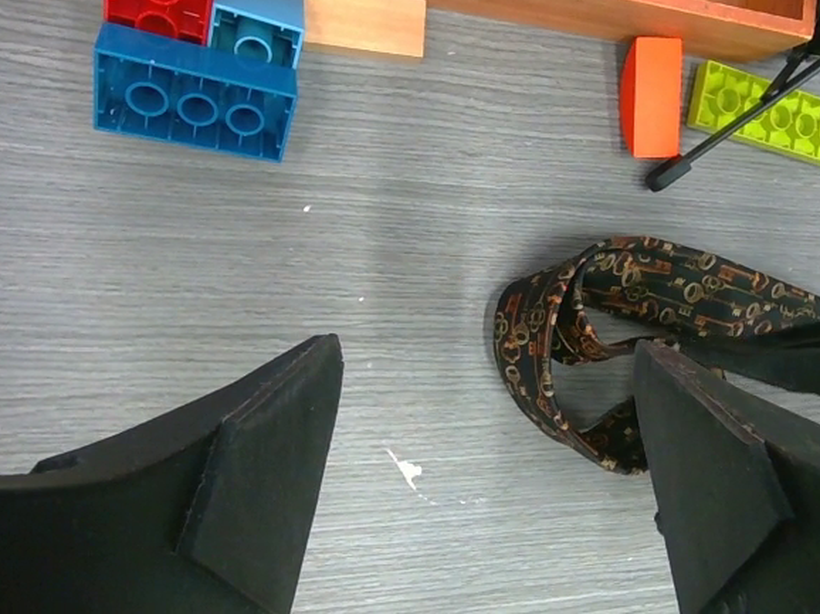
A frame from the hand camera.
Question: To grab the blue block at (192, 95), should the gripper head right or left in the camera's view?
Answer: left

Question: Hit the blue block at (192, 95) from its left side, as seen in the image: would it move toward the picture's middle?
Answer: yes

